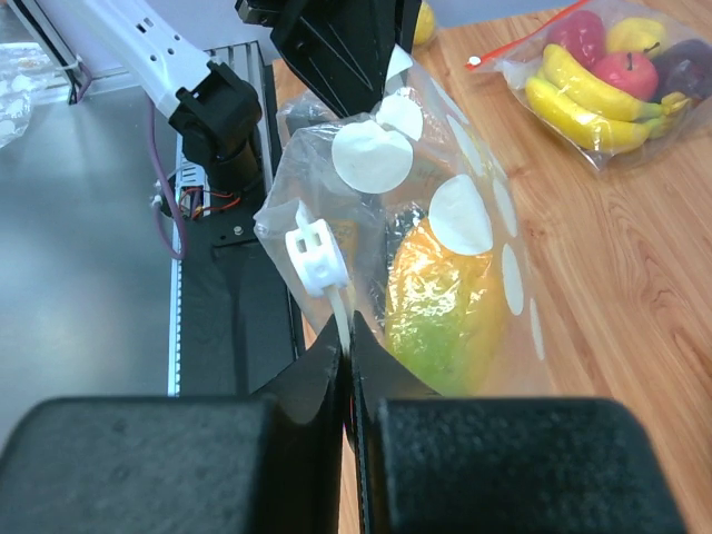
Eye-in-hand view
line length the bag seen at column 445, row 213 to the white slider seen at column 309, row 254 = 2.6 inches
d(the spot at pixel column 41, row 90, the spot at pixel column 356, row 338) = 32.9 inches
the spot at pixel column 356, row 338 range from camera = 4.5 inches
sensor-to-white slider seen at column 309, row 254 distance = 4.4 inches
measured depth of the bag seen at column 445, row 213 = 6.2 inches
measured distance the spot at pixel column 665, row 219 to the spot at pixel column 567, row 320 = 7.0 inches
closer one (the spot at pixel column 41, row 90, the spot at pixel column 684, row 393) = the spot at pixel column 684, row 393
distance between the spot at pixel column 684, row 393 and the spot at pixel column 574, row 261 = 6.0 inches
